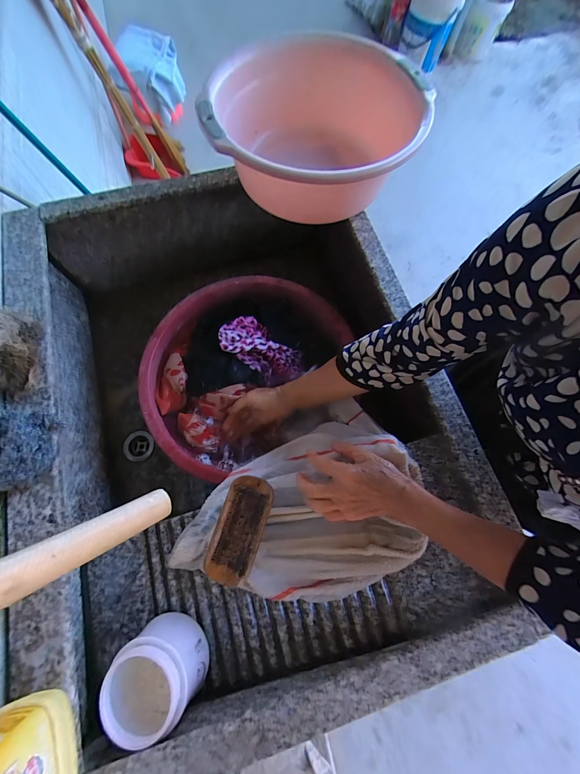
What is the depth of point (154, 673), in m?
0.316
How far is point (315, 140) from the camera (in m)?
0.413
